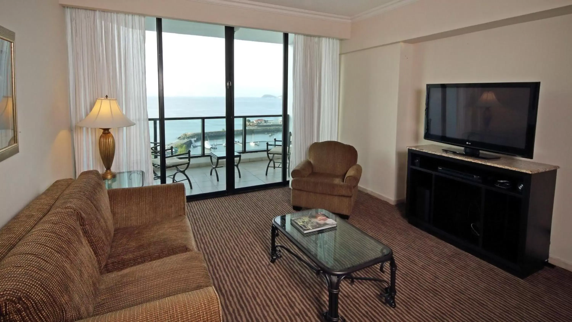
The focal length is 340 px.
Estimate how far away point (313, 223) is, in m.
2.754
